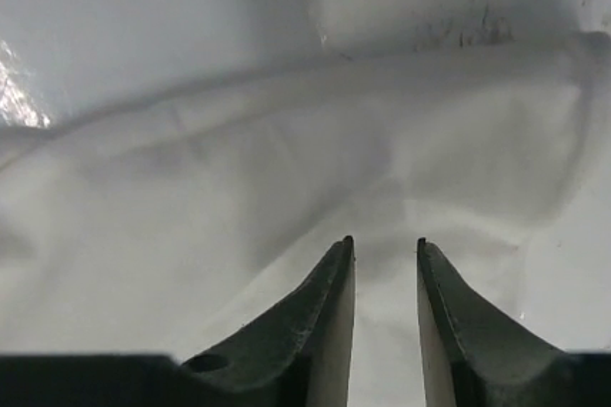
1. left/right distance from the fingertips to the white cloth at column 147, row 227
I need it in cm. Return JSON. Count right as positive.
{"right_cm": -6.1}
